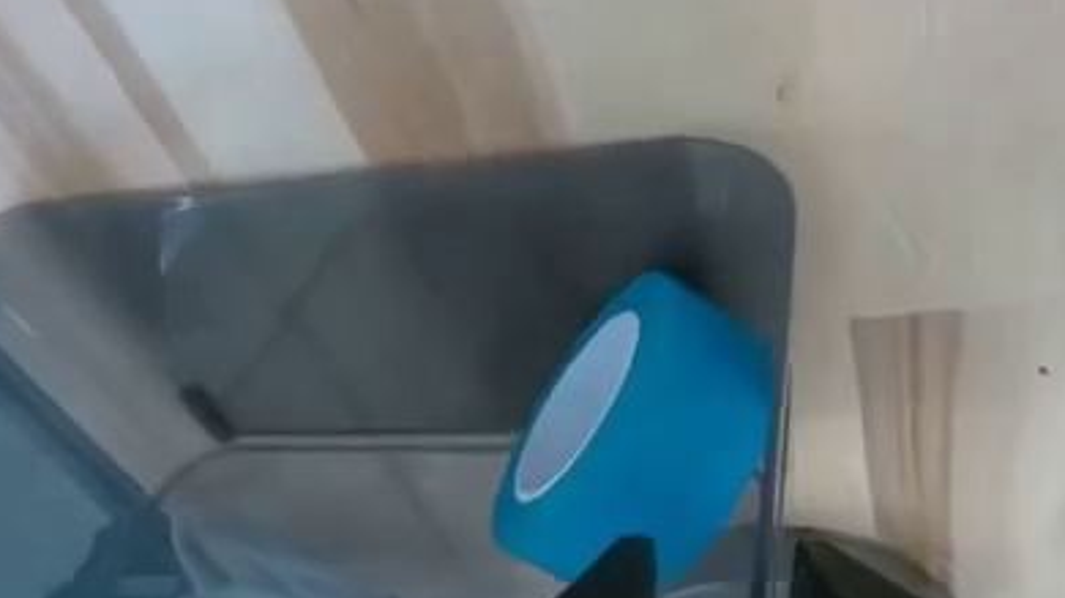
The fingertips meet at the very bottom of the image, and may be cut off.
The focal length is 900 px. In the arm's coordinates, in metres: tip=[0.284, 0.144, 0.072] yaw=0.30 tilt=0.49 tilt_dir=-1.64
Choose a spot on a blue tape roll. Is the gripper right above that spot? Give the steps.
Blue tape roll: pixel (637, 454)
Going straight down, the gripper lands at: (787, 196)
Gap right in the image ≈ -0.019 m
Gap up in the image ≈ -0.023 m
Image right, in the arm's axes = (cos(yaw), sin(yaw)) = (cos(0.30), sin(0.30)) = (0.955, 0.296)
Image up, in the arm's axes = (-sin(yaw), cos(yaw)) = (-0.296, 0.955)
Move = gap right × image right + gap up × image up = -0.019 × (0.955, 0.296) + (-0.023) × (-0.296, 0.955) = (-0.011, -0.028) m
New position = tip + move = (0.284, 0.144) + (-0.011, -0.028) = (0.273, 0.116) m
Distance to move = √((-0.011)² + (-0.028)²) = 0.030 m
Lined up (within 0.02 m)? 0.030 ≥ 0.02, so no
